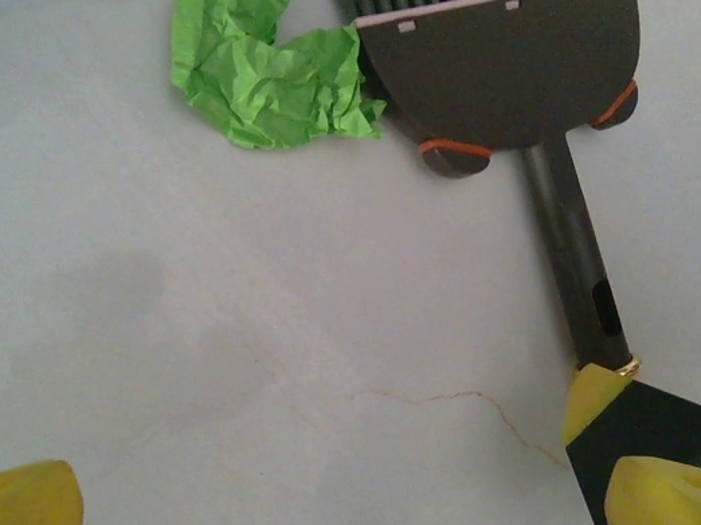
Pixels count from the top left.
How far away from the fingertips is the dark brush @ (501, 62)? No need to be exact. 0.19 m
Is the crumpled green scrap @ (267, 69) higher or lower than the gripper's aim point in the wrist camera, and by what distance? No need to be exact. up by 0.06 m
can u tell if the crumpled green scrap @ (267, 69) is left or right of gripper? left
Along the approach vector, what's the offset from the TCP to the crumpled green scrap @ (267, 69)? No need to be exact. 0.13 m
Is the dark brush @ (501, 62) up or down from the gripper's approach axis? up
